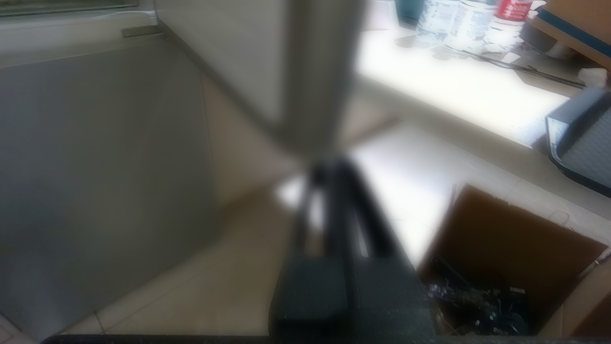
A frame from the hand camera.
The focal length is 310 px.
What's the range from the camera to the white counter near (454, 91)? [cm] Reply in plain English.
From where the picture was taken, the white counter near (454, 91) is about 53.7 centimetres away.
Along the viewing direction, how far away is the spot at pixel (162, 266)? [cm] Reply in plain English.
Along the camera's viewing axis, the spot at pixel (162, 266) is 103.3 centimetres out.
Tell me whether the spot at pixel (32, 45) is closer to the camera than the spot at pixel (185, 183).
Yes.
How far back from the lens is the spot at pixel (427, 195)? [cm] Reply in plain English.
The picture puts the spot at pixel (427, 195) at a depth of 155.2 centimetres.
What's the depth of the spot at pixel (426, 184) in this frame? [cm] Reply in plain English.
Along the camera's viewing axis, the spot at pixel (426, 184) is 162.1 centimetres out.
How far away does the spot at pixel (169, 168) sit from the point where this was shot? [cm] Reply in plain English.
The picture puts the spot at pixel (169, 168) at a depth of 88.2 centimetres.
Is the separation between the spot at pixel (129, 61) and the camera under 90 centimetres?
Yes.
